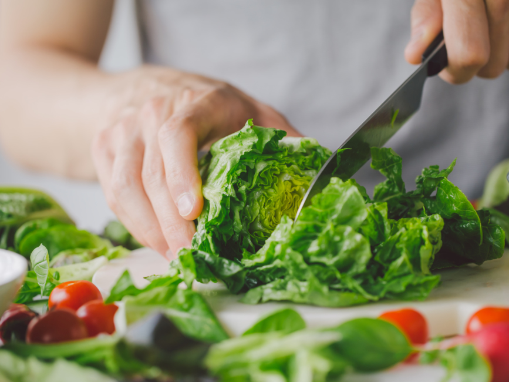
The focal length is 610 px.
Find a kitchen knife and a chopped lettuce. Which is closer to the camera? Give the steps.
Kitchen knife: at (380, 123), depth ≈ 51.9 cm
Chopped lettuce: at (326, 227), depth ≈ 41.5 cm
Depths: 41.5 < 51.9
Closer: chopped lettuce
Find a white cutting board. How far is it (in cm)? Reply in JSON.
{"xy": [435, 308], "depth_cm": 40.1}
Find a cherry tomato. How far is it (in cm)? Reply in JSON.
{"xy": [496, 318], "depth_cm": 35.9}
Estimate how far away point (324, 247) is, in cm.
41.1
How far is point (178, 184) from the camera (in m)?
0.48
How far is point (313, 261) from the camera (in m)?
0.41
